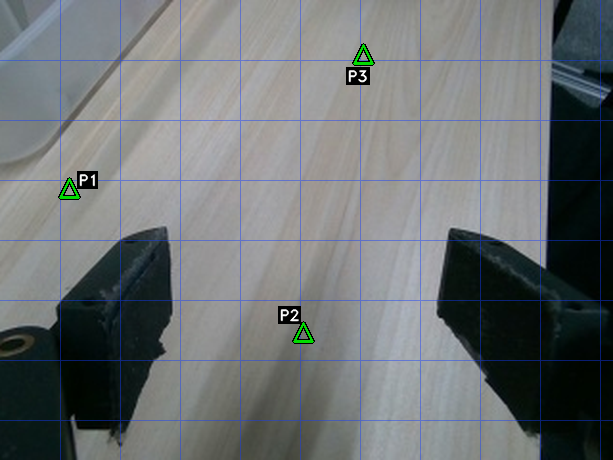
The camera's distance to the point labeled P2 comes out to 147 mm.
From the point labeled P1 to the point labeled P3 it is 157 mm.
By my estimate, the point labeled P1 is 154 mm from the camera.
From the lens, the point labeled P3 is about 219 mm away.
